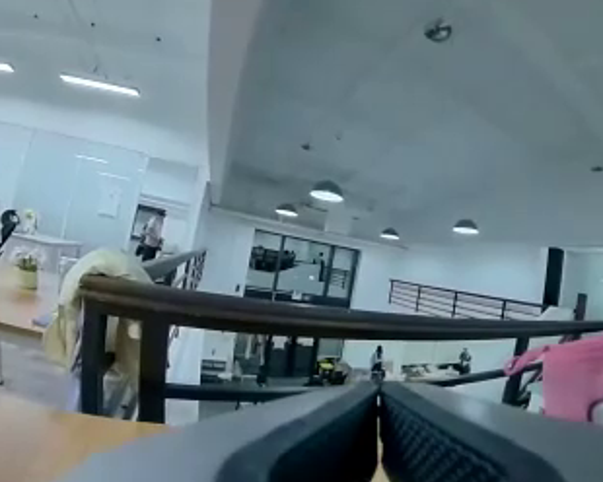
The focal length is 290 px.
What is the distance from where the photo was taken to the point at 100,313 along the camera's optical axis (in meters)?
0.61

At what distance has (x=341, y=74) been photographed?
126.40 inches

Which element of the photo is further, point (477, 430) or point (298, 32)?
point (298, 32)

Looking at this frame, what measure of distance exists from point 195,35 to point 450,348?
6.93 metres

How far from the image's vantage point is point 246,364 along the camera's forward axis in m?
6.54

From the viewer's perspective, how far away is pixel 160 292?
650mm

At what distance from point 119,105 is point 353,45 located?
3.94 metres

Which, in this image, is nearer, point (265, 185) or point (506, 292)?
point (506, 292)

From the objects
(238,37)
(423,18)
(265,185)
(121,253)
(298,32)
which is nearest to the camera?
(121,253)

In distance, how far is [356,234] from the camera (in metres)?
7.10

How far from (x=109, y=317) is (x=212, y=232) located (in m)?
5.97

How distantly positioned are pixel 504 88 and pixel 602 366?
3.59 meters

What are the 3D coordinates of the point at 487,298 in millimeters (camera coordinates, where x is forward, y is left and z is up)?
(5070, -3694, -1207)

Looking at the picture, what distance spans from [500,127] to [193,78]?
441.9cm

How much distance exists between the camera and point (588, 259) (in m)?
3.75

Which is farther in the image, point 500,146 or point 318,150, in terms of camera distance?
point 318,150

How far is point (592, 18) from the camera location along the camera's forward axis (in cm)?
127.3

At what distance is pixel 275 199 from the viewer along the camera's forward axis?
21.623 feet

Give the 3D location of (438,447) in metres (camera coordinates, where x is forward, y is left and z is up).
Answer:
(0.067, -0.036, -0.060)

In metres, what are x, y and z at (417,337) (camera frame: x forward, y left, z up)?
(0.850, -0.356, -0.311)

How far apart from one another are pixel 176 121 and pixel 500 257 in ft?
21.83

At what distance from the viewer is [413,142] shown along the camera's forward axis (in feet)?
13.70

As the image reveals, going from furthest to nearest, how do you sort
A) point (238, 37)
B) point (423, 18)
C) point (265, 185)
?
point (265, 185), point (423, 18), point (238, 37)
